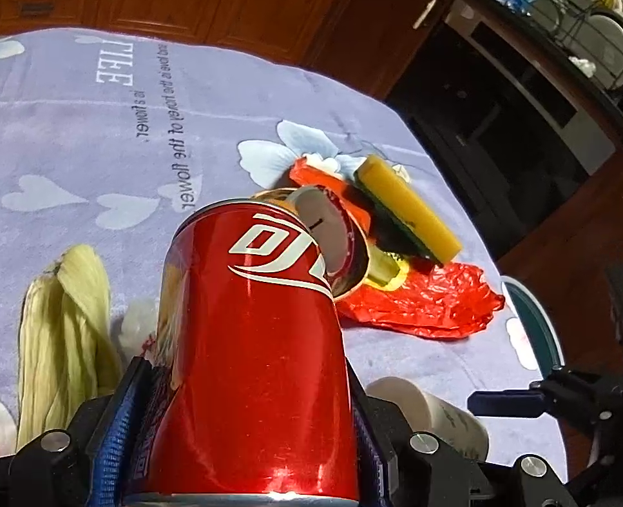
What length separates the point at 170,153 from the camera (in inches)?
12.02

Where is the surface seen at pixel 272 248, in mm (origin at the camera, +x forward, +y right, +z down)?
(109, -11, -1)

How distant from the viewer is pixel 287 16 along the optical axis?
1305 millimetres

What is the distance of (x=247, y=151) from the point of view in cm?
35.4

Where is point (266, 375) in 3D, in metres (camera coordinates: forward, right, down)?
(0.082, -0.009, 0.026)

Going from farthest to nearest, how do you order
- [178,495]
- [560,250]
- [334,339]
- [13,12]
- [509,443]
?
[13,12] → [560,250] → [509,443] → [334,339] → [178,495]

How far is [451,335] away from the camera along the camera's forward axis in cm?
33.0

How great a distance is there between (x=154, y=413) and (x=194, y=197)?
0.231 meters

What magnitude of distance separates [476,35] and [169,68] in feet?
2.718

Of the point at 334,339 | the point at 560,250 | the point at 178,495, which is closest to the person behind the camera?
the point at 178,495

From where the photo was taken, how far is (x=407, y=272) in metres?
0.354

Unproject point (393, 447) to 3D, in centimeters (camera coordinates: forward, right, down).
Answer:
(7.9, 2.0, 4.2)

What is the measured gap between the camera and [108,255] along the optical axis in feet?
0.741

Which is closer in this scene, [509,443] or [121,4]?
[509,443]

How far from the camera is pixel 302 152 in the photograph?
0.392m

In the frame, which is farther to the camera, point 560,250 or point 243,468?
point 560,250

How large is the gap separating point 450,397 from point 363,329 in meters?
0.099

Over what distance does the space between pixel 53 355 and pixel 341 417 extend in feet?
0.535

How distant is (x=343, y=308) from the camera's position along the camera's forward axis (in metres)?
0.275

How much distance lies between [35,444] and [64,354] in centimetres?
13.2

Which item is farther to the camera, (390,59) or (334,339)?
(390,59)

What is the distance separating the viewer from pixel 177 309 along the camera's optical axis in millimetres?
98

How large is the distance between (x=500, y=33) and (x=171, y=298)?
3.344ft
